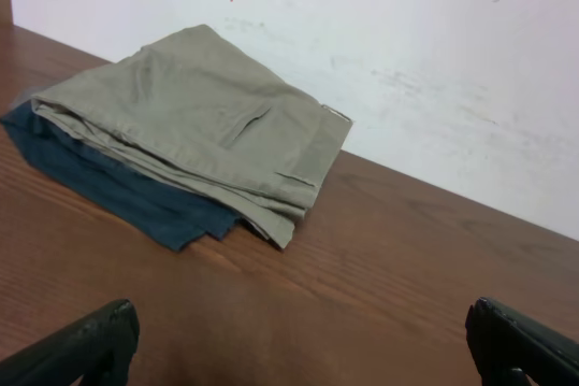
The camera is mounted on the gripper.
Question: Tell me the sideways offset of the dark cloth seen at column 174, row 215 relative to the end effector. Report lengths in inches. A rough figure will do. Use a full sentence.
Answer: Seen from the wrist camera, the dark cloth is offset from the fingertips by 5 inches left.

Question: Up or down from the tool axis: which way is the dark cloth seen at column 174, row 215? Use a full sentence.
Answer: To aim directly at the dark cloth seen at column 174, row 215, the end effector must shift, in its own frame, down.

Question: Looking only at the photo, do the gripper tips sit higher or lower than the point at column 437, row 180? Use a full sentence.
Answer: In the photo, the gripper tips appear lower than the point at column 437, row 180.

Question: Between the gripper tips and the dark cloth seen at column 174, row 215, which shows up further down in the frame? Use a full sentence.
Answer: In the frame, the gripper tips appear further down.

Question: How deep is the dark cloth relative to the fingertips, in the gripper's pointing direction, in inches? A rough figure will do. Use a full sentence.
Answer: Only counting the approach direction, the dark cloth is forward of the fingertip plane by 8 inches.

